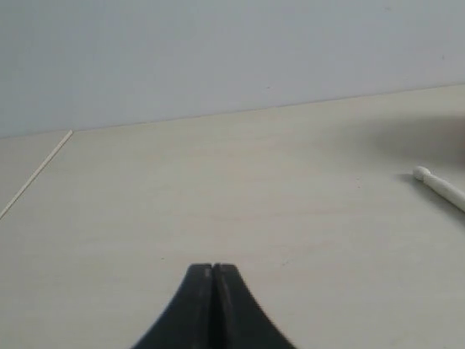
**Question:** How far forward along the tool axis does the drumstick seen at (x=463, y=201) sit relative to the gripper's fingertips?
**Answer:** ~271 millimeters

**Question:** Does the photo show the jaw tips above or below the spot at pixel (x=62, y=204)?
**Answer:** below

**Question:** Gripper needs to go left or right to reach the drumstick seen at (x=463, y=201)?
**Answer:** right

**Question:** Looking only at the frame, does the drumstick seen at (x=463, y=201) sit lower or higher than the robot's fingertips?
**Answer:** higher

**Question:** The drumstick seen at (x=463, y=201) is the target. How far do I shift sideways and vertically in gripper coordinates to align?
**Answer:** 240 millimeters right; 86 millimeters down

